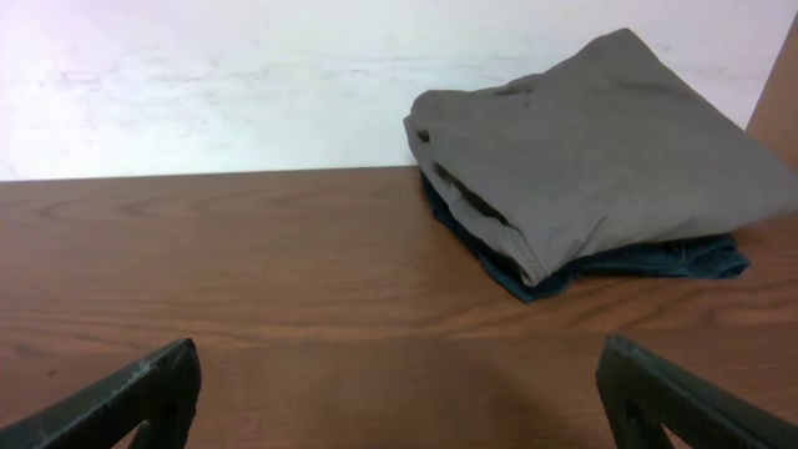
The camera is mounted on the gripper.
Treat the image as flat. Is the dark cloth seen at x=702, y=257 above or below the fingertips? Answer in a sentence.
The dark cloth seen at x=702, y=257 appears above the fingertips in the image.
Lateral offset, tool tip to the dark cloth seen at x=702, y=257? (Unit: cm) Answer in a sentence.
The lateral move that lines the hand up with the dark cloth seen at x=702, y=257 is 28.6 centimetres to the right.
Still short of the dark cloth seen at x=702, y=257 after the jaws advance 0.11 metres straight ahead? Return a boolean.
True
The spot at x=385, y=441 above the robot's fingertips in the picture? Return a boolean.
False.
